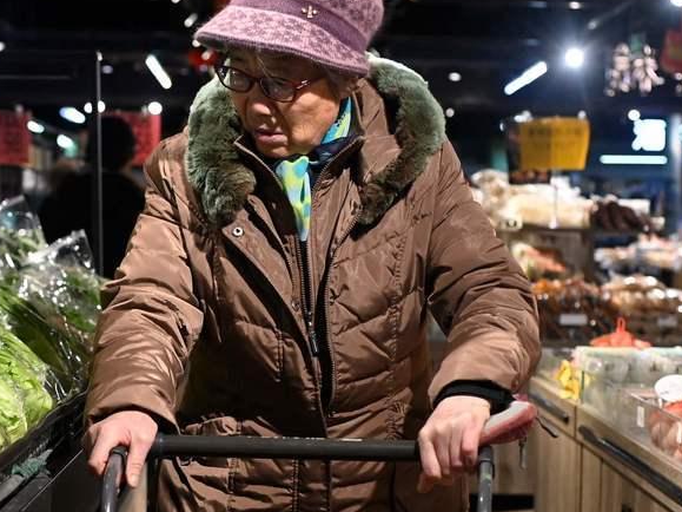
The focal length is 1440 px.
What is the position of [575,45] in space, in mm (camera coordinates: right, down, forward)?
(3311, -2962, 20880)

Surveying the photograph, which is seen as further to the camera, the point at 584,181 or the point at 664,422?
the point at 584,181

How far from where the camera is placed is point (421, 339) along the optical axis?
275 cm

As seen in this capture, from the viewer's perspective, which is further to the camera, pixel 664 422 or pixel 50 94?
pixel 50 94

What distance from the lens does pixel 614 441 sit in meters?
4.68

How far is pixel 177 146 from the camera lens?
2727mm

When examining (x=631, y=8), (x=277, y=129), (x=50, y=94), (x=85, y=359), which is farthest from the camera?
(x=631, y=8)

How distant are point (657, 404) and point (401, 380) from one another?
199 centimetres

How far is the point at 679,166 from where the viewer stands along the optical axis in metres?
25.4

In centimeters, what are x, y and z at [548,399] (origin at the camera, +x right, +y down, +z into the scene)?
(85, 59, 594)

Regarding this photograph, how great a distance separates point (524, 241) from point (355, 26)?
7942mm

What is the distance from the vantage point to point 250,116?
2536 millimetres

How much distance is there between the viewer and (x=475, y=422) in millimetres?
2094

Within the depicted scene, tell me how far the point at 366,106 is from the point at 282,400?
0.56m

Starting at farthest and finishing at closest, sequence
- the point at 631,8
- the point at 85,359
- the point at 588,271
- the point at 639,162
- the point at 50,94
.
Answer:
the point at 639,162 → the point at 631,8 → the point at 588,271 → the point at 50,94 → the point at 85,359

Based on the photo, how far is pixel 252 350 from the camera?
258 cm

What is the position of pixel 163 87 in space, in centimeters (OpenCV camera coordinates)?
(-310, -291, 2524)

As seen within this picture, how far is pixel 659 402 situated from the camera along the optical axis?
4.51m

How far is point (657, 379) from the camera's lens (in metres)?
5.46

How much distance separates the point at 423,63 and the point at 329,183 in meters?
22.0

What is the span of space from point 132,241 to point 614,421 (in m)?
2.56

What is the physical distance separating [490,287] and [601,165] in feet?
113

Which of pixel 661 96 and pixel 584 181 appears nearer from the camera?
pixel 661 96
